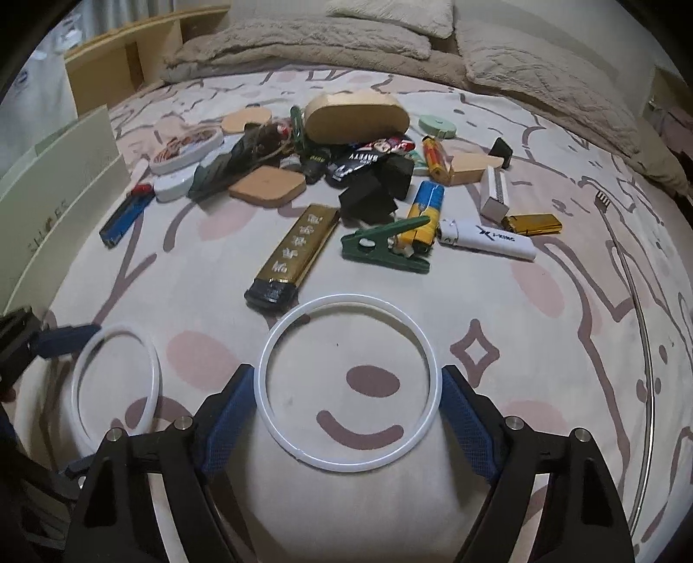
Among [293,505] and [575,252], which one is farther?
[575,252]

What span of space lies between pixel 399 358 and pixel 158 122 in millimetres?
531

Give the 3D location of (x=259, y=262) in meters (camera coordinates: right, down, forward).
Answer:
(-0.053, -0.021, 0.152)

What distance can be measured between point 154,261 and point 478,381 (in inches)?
8.53

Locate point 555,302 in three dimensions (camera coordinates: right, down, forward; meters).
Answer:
(0.140, 0.003, 0.141)

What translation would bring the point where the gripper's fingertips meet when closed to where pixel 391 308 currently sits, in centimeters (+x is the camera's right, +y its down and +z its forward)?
(2.0, -3.1, 0.3)

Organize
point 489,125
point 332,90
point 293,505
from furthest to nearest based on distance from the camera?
point 332,90 > point 489,125 > point 293,505

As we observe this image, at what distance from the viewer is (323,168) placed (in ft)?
0.67

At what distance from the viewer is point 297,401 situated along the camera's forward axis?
4.31 inches

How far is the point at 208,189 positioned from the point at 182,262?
3.28 inches

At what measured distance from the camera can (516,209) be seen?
20.1 centimetres

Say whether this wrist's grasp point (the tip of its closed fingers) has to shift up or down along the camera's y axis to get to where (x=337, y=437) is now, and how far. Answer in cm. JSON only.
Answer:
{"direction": "down", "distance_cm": 2.2}

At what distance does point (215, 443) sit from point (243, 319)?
0.244ft

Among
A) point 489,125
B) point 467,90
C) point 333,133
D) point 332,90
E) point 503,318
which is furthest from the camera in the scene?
point 467,90

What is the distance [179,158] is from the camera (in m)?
0.20

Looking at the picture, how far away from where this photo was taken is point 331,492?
88 millimetres

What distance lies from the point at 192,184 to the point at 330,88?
13.74 inches

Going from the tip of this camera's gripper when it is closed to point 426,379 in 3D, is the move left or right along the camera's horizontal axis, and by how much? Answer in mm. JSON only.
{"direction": "right", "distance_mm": 34}

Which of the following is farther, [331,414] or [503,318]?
[503,318]

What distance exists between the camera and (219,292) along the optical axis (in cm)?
14.0

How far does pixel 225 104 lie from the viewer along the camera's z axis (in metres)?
0.35

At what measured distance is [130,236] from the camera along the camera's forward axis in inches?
6.71

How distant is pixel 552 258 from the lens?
0.539 ft

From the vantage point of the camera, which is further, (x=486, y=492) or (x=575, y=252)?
(x=575, y=252)

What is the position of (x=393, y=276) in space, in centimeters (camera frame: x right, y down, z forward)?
(2.5, -1.2, 14.9)

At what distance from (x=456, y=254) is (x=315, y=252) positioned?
8.8 cm

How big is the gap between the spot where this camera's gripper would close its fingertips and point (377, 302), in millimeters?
37
